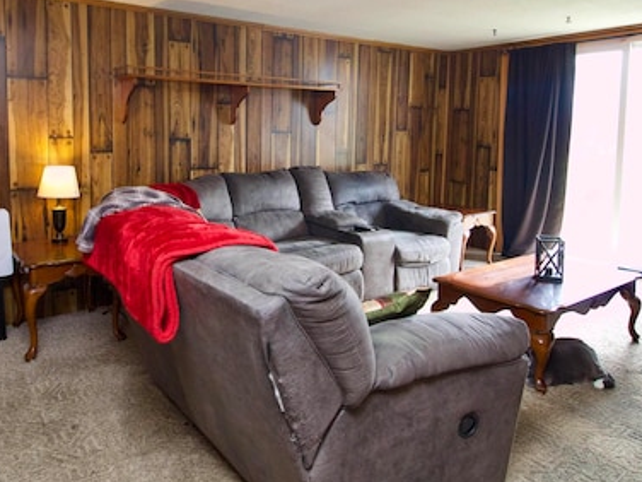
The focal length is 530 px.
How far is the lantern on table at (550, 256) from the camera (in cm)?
306.6
